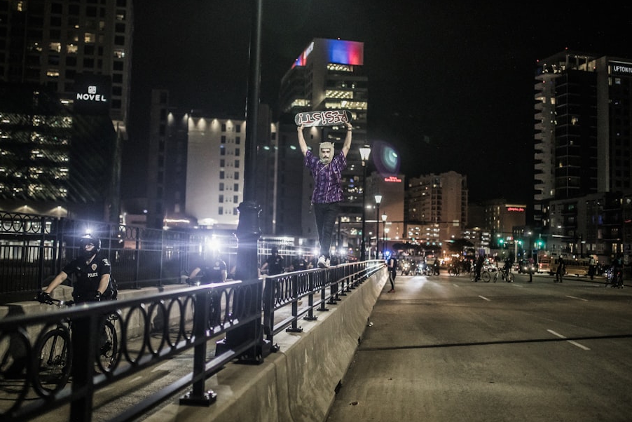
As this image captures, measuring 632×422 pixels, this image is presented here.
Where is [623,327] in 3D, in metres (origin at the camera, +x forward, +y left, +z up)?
(15.00, -7.56, -2.86)

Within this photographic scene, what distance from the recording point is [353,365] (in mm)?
10111

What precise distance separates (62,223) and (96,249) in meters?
3.01

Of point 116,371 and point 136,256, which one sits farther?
point 136,256

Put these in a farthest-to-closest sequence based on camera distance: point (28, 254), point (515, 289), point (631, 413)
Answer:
point (515, 289) > point (28, 254) > point (631, 413)

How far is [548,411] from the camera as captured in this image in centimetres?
711

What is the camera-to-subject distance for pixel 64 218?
11.0 meters

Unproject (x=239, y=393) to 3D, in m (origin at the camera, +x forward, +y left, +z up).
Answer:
(4.26, 0.54, -1.29)

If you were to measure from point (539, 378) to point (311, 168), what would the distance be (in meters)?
5.07

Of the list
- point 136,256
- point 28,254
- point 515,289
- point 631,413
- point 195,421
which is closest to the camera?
point 195,421

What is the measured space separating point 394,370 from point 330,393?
91.2 inches

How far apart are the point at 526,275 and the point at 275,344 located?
61.3 meters

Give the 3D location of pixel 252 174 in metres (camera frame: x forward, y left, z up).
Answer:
(7.01, 0.74, 0.43)

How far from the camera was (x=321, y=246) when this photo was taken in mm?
11968

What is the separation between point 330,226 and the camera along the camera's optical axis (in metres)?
11.6

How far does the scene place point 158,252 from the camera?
1617 centimetres

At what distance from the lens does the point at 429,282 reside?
40906mm

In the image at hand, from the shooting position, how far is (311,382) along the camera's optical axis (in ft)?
22.7

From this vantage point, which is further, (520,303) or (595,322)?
(520,303)

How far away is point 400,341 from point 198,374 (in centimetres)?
924

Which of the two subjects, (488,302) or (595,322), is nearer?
(595,322)

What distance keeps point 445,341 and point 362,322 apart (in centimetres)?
238

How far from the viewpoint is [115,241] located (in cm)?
1380
